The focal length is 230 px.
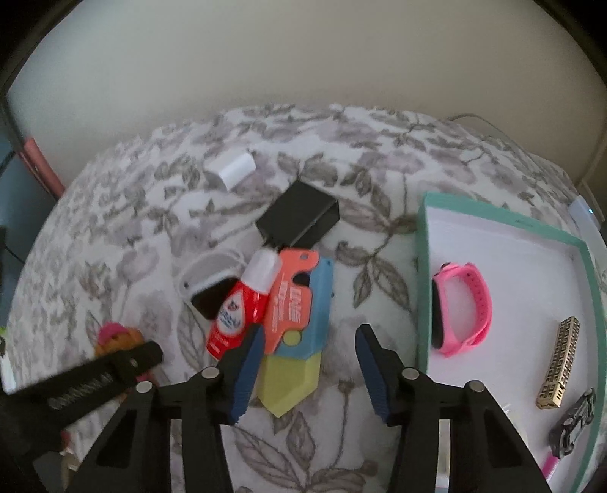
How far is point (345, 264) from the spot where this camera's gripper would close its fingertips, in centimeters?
6.0

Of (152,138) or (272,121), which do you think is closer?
(272,121)

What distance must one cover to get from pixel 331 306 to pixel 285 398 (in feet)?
0.22

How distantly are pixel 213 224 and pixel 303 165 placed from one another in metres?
0.11

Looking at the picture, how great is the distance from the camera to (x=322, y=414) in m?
0.12

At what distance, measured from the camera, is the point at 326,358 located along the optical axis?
13.8cm

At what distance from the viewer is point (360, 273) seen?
163mm

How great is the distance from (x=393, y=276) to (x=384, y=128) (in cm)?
21.1

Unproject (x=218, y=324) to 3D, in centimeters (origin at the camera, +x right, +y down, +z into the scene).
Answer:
(-5.4, 3.4, 13.1)

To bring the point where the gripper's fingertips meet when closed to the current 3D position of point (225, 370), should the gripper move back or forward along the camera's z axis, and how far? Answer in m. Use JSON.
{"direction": "back", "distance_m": 0.051}

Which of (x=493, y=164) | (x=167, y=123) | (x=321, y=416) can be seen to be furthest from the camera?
(x=167, y=123)

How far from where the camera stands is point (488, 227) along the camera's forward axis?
0.516 ft

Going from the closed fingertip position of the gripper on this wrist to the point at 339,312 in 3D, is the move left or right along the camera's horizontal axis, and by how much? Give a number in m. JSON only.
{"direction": "right", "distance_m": 0.020}

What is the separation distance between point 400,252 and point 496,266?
87 mm

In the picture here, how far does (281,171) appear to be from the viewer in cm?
22.3

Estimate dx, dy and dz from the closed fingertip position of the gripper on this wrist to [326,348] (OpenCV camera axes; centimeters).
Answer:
(1.0, 1.5, 1.1)

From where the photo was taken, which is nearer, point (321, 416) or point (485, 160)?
point (321, 416)

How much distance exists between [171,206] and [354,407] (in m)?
0.25

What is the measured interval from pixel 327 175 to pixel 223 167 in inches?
4.00

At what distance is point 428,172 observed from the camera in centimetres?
20.5

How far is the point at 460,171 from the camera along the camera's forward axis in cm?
20.4

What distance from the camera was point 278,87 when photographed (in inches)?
12.50

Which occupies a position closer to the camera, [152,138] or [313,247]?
[313,247]

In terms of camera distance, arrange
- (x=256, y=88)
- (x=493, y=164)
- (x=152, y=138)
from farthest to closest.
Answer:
1. (x=152, y=138)
2. (x=256, y=88)
3. (x=493, y=164)

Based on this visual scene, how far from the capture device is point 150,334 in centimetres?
15.6

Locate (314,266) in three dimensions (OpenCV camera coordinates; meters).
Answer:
(0.004, -0.001, 0.148)

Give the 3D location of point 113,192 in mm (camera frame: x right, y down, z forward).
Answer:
(-332, -129, 281)
